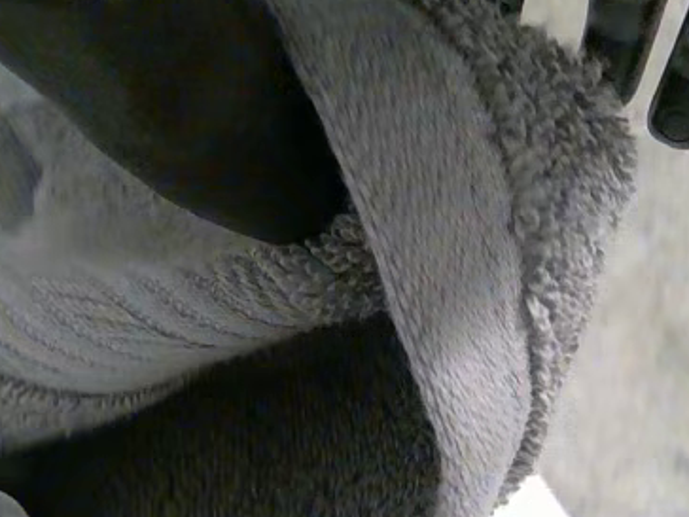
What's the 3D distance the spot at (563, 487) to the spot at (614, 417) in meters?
0.076
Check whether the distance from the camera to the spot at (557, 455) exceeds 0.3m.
yes
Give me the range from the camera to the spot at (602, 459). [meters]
0.604
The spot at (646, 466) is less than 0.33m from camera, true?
no
